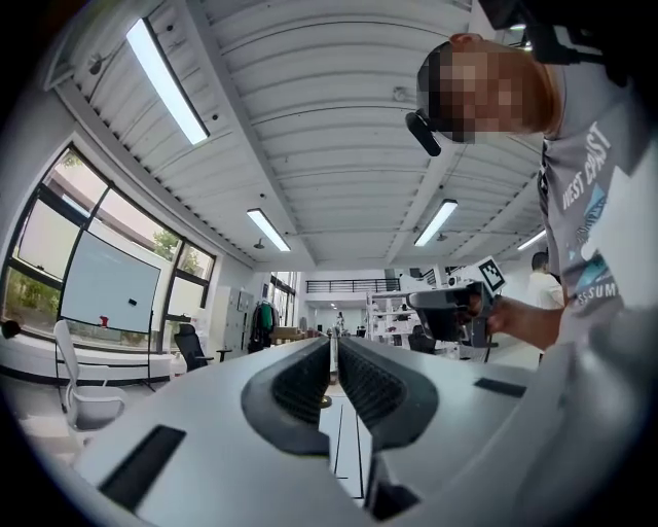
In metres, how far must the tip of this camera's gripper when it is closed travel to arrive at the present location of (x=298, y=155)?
1.89

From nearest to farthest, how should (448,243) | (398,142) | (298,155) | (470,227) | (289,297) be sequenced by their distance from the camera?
(398,142), (298,155), (470,227), (448,243), (289,297)

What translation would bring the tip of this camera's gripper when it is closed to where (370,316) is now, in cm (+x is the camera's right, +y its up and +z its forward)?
(84.5, -108.7, 306.4)

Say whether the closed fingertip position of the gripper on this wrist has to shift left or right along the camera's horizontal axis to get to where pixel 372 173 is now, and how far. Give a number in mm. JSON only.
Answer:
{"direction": "right", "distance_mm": 500}

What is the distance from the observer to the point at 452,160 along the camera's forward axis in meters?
1.36

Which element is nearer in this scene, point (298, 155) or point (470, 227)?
point (298, 155)

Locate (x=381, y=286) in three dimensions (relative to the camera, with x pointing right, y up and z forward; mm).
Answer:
(1656, -758, 4862)

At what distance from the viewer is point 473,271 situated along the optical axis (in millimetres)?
4658

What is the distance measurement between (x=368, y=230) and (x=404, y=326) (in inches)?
85.15

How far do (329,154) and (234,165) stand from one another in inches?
44.82

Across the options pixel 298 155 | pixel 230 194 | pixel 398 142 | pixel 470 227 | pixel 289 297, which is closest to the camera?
pixel 398 142

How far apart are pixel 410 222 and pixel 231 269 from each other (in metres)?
4.01

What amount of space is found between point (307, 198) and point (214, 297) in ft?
9.32

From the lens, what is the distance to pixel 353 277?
197.83 inches

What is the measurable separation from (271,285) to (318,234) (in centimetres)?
288.4

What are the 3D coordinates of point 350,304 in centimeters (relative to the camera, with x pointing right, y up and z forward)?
(62.7, -132.8, 492.4)

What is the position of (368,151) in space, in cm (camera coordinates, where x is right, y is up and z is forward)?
(40.6, 119.7, 143.7)

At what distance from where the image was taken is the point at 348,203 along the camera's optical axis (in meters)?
2.21

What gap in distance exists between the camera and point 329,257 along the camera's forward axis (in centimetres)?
404.6

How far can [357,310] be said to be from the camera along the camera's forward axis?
16.641 ft

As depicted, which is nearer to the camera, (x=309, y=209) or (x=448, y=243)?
(x=309, y=209)

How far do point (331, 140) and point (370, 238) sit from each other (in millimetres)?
2104

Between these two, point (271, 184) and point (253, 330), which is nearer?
point (271, 184)

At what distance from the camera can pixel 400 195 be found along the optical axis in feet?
6.56

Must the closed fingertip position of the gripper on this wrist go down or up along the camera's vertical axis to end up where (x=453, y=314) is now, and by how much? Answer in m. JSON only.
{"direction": "down", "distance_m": 0.039}

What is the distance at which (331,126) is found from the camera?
1.19 metres

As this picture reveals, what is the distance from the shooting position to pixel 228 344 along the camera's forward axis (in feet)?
8.52
